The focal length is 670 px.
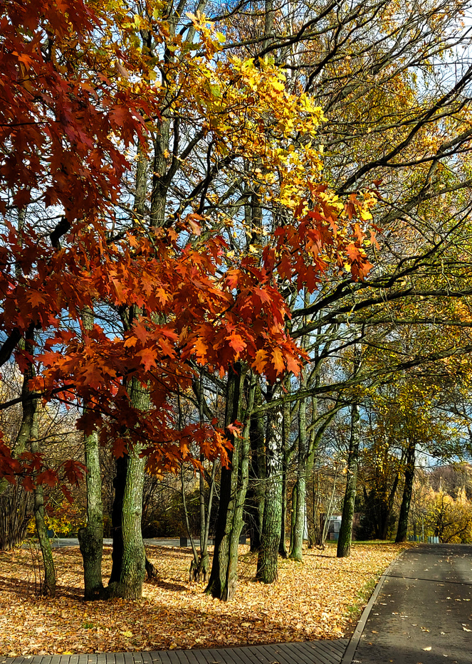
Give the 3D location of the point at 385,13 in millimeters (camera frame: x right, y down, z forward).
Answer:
(2271, -4819, 9745)

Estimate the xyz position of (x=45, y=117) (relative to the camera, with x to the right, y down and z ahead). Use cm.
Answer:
(-98, -109, 335)

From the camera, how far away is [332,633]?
34.6 feet

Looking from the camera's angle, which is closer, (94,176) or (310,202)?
(94,176)

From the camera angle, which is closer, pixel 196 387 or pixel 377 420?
pixel 196 387

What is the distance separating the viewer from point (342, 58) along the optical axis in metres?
10.1

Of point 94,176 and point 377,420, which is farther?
point 377,420

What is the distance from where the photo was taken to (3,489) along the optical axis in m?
11.8

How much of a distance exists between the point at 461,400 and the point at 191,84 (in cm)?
1704

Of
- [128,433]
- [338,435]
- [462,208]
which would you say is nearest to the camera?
[128,433]

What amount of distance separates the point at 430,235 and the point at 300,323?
4224mm

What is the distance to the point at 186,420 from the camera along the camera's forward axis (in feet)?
57.1

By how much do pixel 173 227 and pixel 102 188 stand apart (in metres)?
2.87

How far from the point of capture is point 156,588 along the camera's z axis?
547 inches

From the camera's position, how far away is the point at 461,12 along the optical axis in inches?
341

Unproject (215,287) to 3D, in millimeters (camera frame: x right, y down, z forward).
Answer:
(-126, -279, 4129)

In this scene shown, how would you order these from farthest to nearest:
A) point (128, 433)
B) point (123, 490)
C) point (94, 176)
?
point (123, 490), point (128, 433), point (94, 176)

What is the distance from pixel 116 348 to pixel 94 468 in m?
9.64

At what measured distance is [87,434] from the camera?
166 inches

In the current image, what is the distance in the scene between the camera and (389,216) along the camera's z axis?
9.57m

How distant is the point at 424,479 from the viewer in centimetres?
4889

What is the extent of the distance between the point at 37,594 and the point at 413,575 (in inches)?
385

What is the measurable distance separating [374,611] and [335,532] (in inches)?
1466
